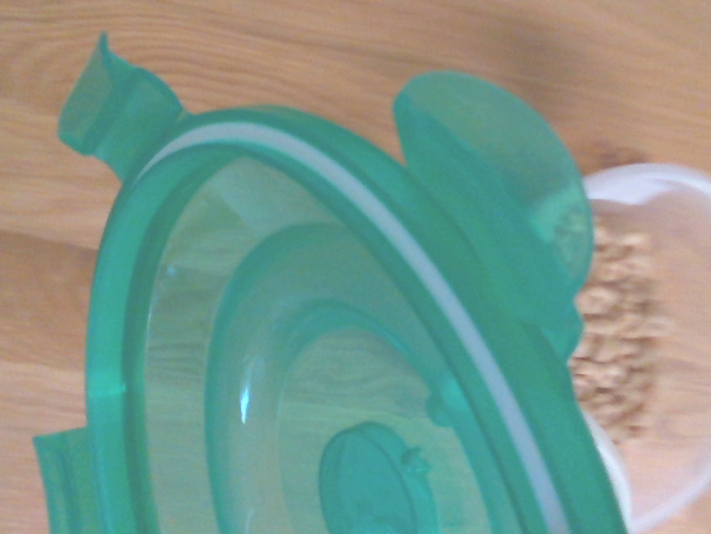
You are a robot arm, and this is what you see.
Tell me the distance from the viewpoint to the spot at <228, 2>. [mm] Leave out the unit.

393

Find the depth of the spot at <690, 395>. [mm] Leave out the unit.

490

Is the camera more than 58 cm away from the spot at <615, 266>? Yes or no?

No.

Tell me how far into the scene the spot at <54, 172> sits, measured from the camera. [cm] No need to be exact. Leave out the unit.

38

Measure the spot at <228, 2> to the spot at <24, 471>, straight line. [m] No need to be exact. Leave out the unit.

0.22

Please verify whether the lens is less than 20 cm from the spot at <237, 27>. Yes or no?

No.

